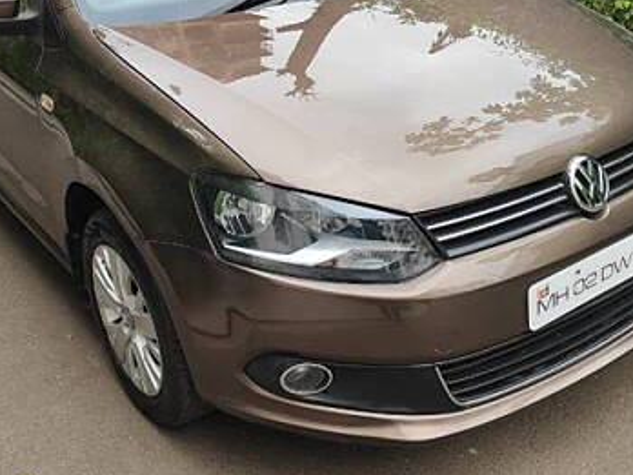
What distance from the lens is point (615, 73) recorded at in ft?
8.39

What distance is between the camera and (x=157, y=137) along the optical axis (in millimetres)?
2306

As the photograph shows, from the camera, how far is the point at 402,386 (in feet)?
7.14

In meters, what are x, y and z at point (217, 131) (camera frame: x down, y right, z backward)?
(-0.26, -0.25, -2.19)

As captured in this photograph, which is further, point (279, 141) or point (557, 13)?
point (557, 13)

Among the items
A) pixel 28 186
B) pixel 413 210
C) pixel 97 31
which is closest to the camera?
pixel 413 210

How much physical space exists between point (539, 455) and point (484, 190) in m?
0.88

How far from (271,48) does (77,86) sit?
1.98 feet

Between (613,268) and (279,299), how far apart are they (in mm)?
891

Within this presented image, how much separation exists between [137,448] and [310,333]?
2.89ft

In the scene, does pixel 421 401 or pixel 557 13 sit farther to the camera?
pixel 557 13

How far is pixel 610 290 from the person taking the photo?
234 centimetres

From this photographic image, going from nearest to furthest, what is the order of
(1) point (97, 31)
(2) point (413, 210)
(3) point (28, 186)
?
1. (2) point (413, 210)
2. (1) point (97, 31)
3. (3) point (28, 186)

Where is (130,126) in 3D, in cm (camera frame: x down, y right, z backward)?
(-30, -51, -240)

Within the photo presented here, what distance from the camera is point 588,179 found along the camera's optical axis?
2.24 meters

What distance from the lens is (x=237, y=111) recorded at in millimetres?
2255

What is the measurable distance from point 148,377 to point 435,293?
104 centimetres

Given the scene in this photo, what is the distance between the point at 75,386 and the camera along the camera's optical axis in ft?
9.83

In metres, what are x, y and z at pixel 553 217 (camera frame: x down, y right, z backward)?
(-0.05, 0.59, -2.21)

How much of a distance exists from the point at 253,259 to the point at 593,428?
120 centimetres

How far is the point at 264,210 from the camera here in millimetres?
2101

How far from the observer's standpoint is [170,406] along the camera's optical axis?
2580 mm
